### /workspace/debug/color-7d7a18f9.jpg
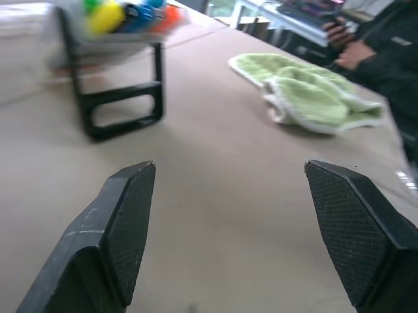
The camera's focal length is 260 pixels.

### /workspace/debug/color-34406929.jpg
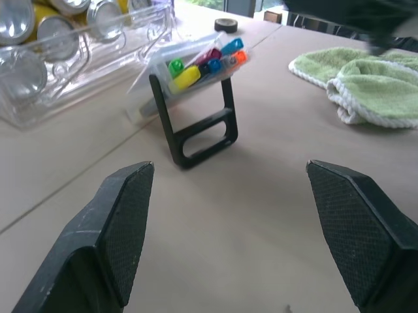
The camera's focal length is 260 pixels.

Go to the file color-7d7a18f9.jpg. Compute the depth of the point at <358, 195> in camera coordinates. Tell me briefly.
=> Roughly 7.0 cm.
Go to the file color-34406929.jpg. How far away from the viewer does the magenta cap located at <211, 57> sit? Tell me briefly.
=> The camera is 20.4 cm from the magenta cap located at <211, 57>.
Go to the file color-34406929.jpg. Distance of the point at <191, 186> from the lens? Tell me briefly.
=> 24.2 cm or so.
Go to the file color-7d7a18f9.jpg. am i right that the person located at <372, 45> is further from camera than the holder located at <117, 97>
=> Yes.
